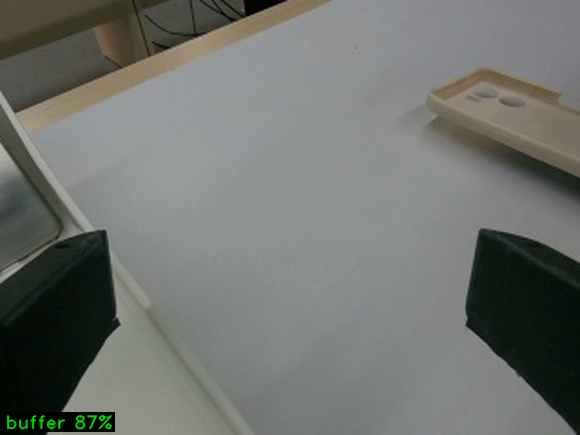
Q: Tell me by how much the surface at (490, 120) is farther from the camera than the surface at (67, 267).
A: Around 0.24 meters.
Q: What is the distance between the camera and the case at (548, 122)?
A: Around 0.31 meters.
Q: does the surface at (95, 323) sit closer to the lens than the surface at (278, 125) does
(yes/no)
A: Yes.
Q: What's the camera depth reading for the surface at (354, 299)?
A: Around 0.21 meters.
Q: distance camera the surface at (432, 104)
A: Around 0.32 meters.
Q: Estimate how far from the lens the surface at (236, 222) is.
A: Around 0.26 meters.
